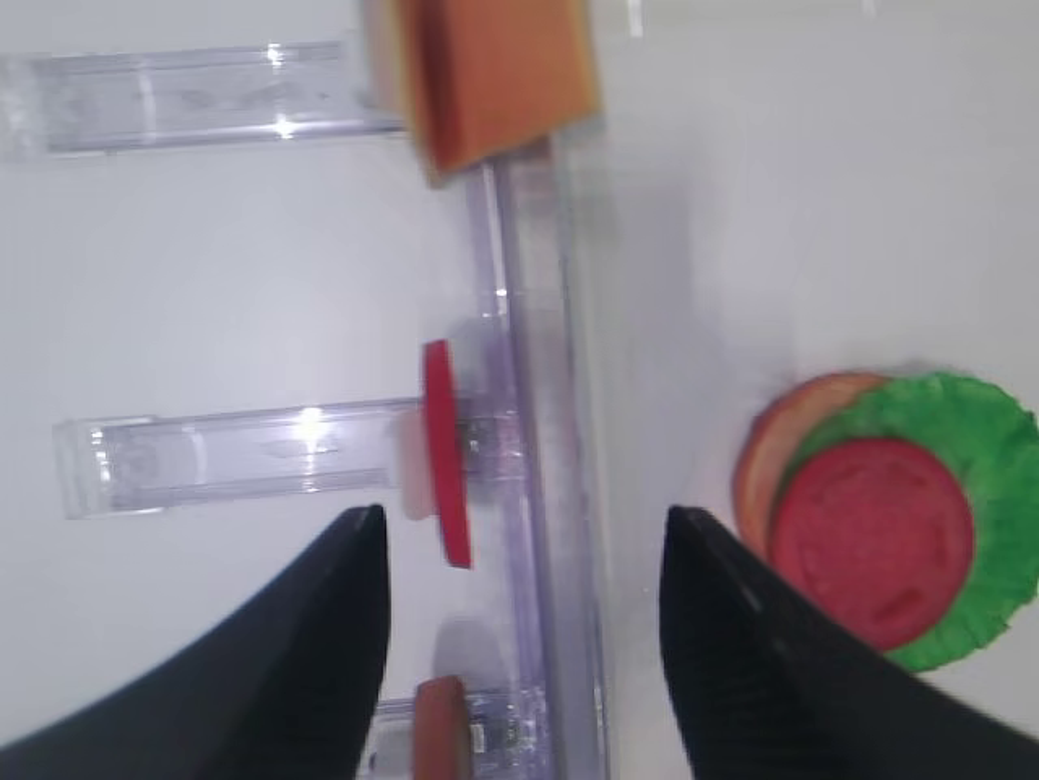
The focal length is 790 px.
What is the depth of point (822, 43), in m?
0.315
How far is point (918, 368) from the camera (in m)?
0.331
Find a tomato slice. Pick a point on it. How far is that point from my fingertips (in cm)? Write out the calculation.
Where the fingertips would meet: pixel (528, 537), depth ≈ 12.1 cm
Tomato slice: pixel (870, 524), depth ≈ 30.3 cm
Ahead = object depth - fingertip depth = 30.3 - 12.1 = 18.2 cm
Right of the fingertips ≈ 13.1 cm
Down from the fingertips ≈ 3.7 cm
Total distance = √(ahead² + right² + down²) = √(18.2² + 13.1² + 3.7²) = 22.7 cm
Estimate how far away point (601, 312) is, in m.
0.321
